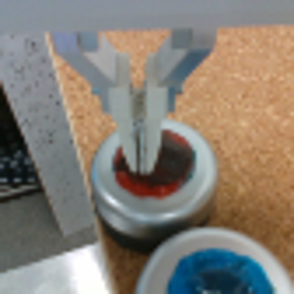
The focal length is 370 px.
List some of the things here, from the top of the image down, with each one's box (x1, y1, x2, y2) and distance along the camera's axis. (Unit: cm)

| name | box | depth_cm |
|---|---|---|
| silver metal jar | [91, 119, 217, 245] | 17.4 |
| white bowl | [136, 228, 294, 294] | 15.1 |
| blue object | [168, 248, 273, 294] | 14.7 |

